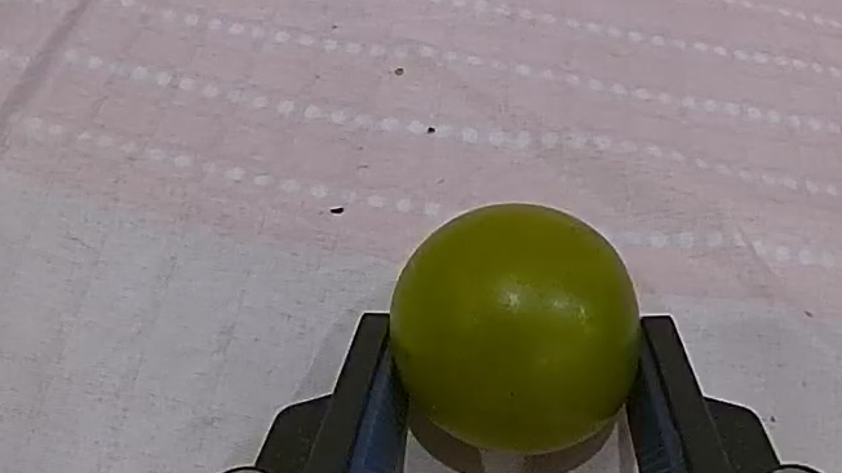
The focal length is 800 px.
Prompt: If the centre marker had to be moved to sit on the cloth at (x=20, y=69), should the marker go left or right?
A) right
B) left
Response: B

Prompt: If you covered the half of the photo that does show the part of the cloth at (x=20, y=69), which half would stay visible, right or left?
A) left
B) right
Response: B

